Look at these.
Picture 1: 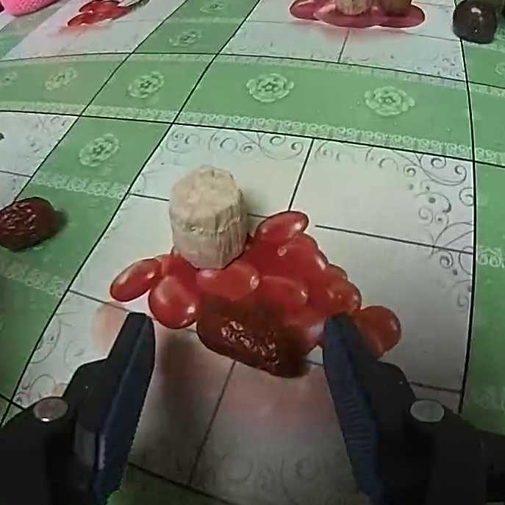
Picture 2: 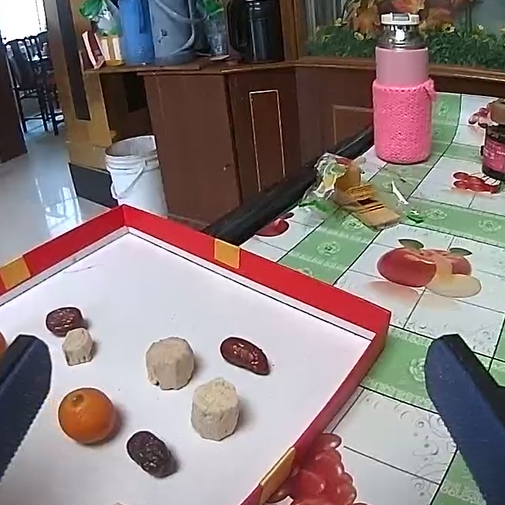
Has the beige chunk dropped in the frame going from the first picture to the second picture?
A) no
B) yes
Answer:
B) yes
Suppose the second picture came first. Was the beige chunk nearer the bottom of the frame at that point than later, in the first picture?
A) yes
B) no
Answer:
A) yes
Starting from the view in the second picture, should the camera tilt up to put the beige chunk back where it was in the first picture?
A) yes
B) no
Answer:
B) no
